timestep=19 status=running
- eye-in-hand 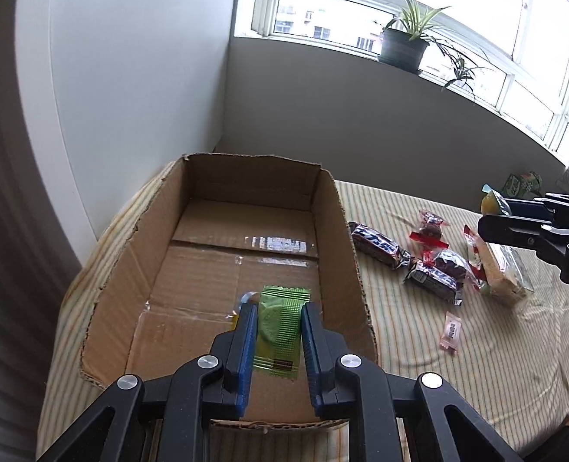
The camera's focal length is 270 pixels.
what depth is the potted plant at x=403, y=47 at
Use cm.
58.6
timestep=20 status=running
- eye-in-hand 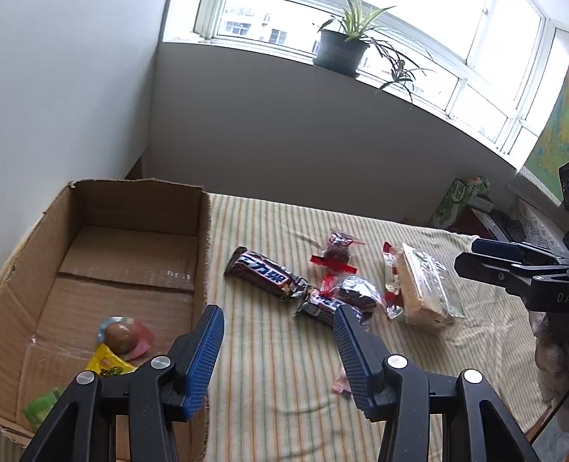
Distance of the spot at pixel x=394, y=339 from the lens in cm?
26.5
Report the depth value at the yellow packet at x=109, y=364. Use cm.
14.8
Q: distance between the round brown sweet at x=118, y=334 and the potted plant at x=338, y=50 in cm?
79.1
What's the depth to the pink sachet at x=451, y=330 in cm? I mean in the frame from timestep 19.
22.4
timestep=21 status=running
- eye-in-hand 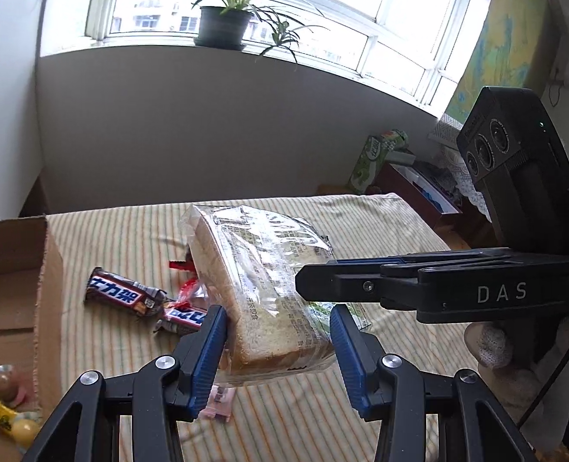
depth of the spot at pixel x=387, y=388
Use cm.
6.6
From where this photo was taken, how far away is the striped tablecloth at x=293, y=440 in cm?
16.7
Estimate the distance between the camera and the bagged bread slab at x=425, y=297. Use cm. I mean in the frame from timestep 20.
25.6
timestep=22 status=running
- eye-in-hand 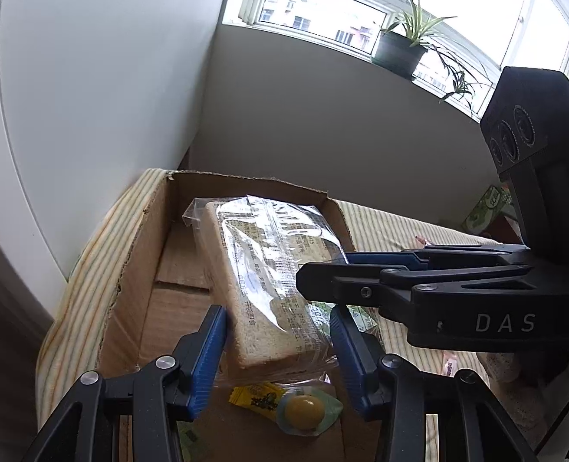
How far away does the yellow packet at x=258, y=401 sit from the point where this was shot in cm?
15.2
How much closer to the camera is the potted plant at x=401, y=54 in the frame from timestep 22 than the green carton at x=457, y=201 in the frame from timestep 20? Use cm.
33.4
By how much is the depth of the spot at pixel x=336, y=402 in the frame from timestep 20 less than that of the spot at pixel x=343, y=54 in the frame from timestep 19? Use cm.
41.9
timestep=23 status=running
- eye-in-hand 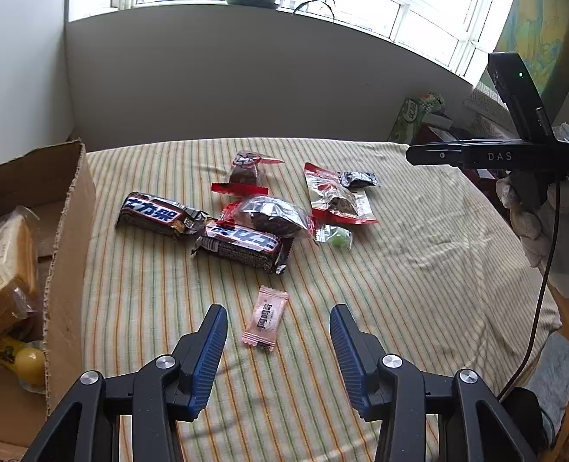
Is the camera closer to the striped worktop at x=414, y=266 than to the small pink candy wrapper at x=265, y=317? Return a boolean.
False
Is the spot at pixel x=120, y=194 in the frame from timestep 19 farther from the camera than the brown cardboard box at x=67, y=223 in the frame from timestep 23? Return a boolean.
True
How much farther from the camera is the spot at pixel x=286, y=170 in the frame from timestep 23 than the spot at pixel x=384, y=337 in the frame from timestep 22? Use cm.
7.9
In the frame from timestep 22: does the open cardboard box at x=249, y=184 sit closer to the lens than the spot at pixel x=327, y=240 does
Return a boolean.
False
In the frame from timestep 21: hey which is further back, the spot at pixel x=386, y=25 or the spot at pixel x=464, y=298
spot at pixel x=386, y=25
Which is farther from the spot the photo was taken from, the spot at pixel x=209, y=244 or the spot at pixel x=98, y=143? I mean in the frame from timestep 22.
spot at pixel x=98, y=143
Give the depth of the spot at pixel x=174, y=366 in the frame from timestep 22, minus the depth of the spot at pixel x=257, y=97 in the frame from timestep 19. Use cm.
-63.9
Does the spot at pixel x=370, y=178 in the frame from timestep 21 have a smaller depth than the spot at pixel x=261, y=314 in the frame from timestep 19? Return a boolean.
False
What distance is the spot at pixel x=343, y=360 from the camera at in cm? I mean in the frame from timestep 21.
8.8
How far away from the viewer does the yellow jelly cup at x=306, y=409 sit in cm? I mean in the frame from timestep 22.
14.9
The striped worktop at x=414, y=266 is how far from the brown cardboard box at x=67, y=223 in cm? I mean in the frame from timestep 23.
30.8
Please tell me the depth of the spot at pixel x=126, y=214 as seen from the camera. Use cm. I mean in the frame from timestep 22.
25.8
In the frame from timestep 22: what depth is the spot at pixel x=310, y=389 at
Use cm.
17.5
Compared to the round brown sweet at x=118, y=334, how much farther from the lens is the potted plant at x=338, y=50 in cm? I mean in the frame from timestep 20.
44.6
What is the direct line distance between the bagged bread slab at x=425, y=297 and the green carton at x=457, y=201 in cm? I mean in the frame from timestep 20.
87.3
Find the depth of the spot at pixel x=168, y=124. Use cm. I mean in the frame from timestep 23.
68.3
